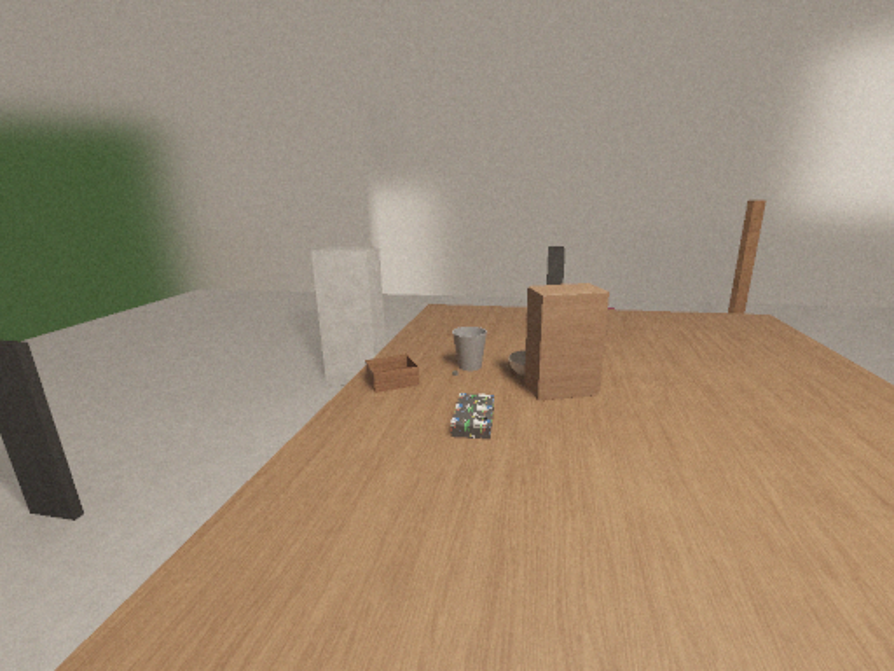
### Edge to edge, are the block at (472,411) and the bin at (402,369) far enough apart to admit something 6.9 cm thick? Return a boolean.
True

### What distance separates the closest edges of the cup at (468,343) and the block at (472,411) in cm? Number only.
16.0

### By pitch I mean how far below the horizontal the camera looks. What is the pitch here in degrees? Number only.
18

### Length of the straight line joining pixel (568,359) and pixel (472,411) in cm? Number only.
21.3

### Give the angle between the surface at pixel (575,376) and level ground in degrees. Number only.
90

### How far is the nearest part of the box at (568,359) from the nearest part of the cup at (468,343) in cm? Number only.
11.0

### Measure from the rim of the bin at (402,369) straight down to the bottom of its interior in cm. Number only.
4.0

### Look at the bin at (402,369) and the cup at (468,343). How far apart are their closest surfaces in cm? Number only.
10.4

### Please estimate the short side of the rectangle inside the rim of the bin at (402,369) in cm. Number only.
8.0

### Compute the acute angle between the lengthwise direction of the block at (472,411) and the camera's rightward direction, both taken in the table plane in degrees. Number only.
81

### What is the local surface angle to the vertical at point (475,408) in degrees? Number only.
89

